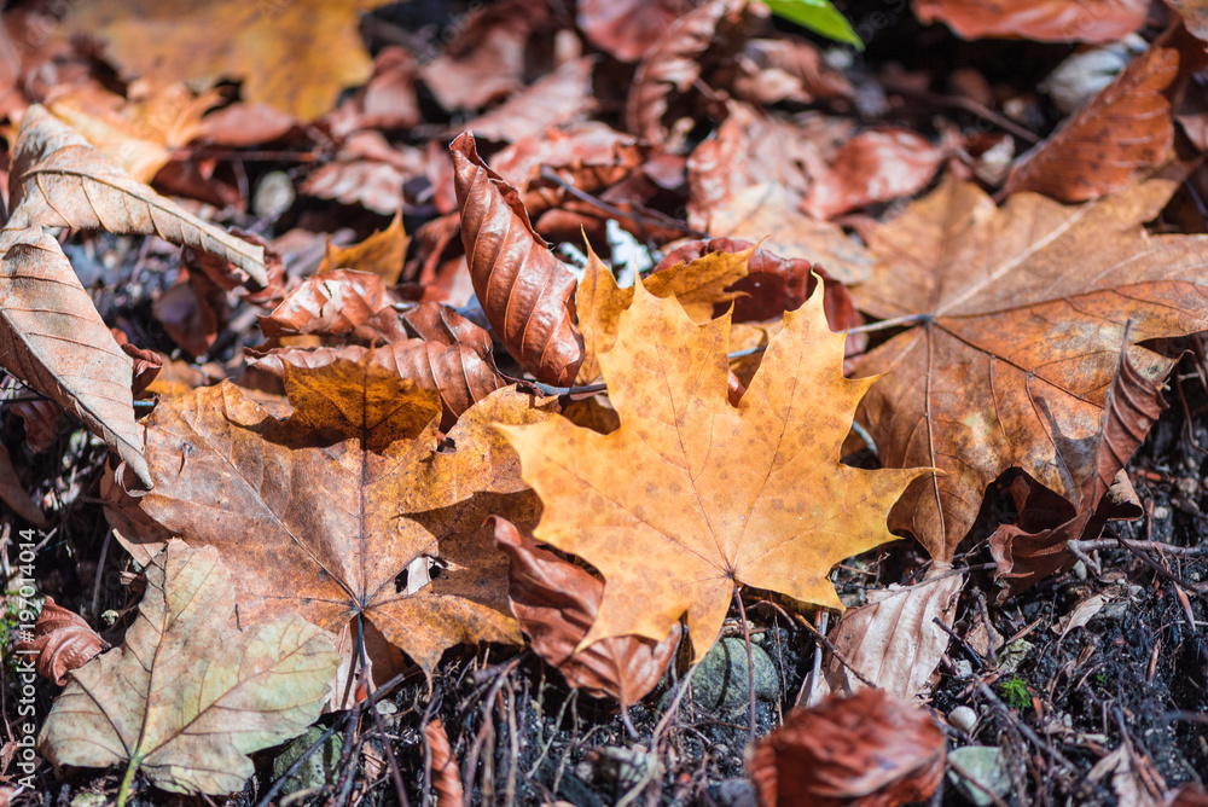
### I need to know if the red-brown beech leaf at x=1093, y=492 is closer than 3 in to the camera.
No.

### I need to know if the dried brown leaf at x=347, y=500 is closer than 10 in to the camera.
Yes.

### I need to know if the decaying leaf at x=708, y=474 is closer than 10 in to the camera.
Yes.

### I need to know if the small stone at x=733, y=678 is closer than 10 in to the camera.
Yes.

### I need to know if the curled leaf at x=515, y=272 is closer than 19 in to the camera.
Yes.

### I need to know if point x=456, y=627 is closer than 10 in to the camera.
Yes.

